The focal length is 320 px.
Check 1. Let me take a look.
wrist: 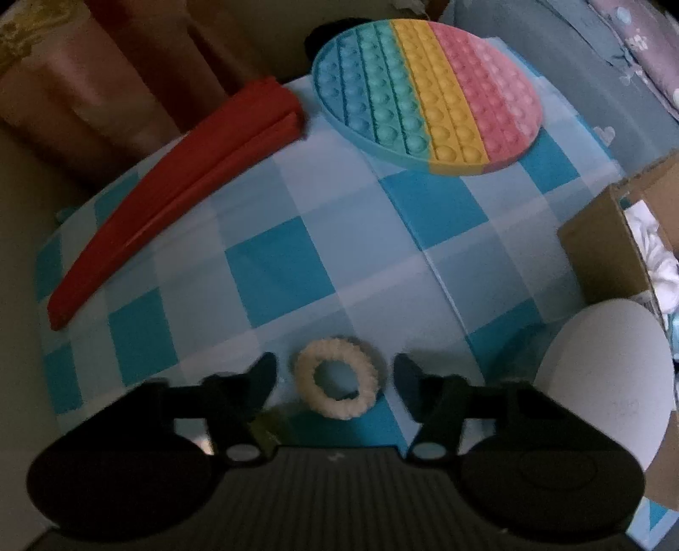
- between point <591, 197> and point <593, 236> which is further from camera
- Point <591, 197>.
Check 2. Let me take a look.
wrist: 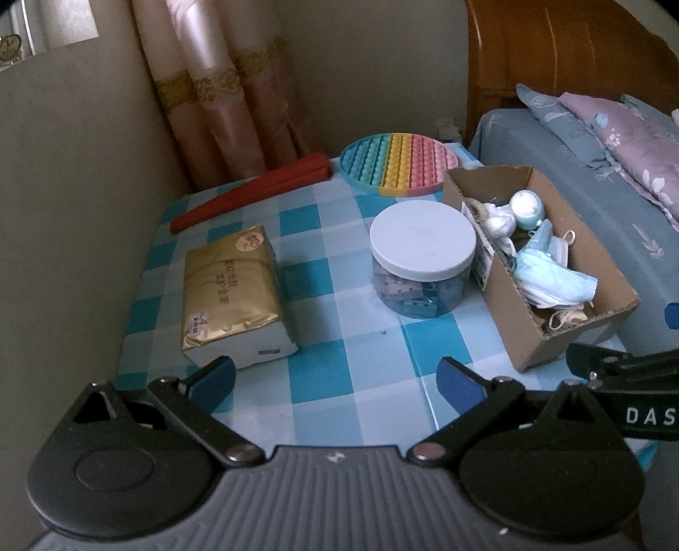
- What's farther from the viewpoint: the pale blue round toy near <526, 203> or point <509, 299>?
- The pale blue round toy near <526, 203>.
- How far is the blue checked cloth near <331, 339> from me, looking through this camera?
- 29.2 centimeters.
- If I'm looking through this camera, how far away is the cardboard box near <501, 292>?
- 24.9 centimeters.
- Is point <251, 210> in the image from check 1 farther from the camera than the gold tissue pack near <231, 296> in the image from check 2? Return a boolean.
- False
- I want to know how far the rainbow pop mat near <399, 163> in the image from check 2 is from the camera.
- 46.2 centimeters.
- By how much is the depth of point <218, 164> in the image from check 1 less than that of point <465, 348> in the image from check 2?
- 6.9 centimeters.
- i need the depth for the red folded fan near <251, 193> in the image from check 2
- 45.6 centimeters.
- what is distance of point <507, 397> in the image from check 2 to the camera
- 7.8 centimeters.
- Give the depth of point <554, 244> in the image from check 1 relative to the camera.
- 17.5 centimeters.
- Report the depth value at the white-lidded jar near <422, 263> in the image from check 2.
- 24.8 centimeters.
